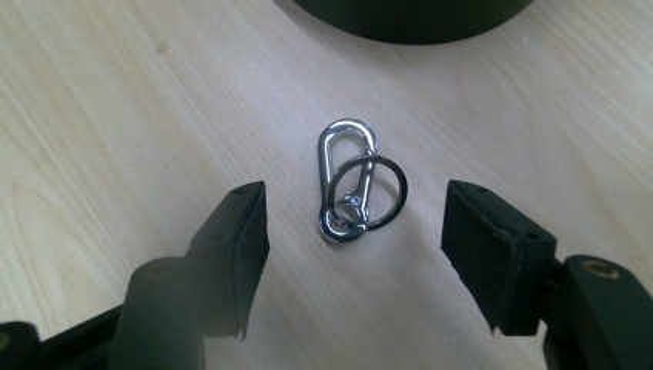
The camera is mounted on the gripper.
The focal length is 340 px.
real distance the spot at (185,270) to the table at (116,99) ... 0.112 m
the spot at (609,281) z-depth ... 0.061 m
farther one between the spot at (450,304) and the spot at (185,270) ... the spot at (450,304)
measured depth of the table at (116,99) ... 0.143 m
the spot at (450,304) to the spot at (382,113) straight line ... 0.079 m
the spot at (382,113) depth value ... 0.139 m
